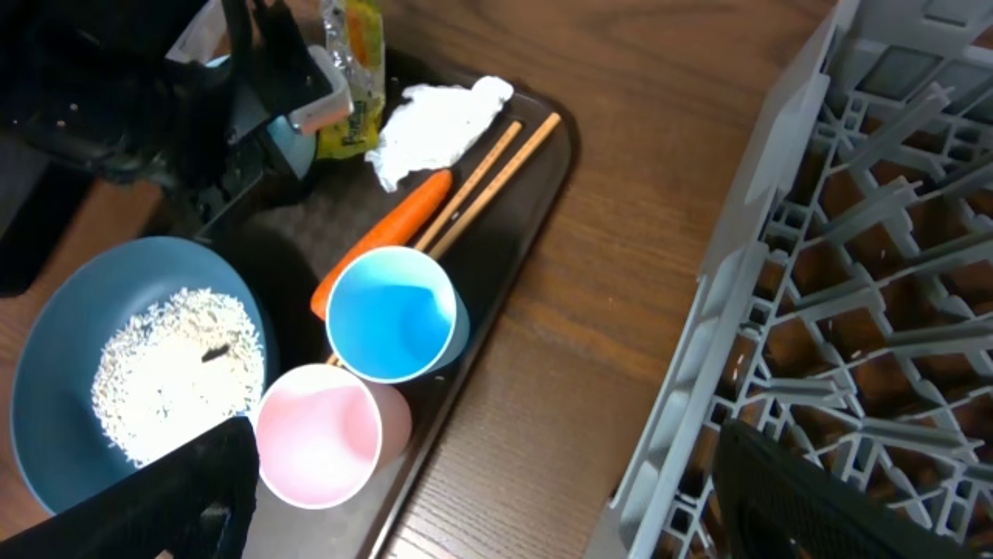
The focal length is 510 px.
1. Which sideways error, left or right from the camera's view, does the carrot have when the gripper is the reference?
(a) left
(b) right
a
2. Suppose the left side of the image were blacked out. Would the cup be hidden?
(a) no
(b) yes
b
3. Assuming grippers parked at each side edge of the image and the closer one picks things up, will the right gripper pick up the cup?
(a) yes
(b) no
b
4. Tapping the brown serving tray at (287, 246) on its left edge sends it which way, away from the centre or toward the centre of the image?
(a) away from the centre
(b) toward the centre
b
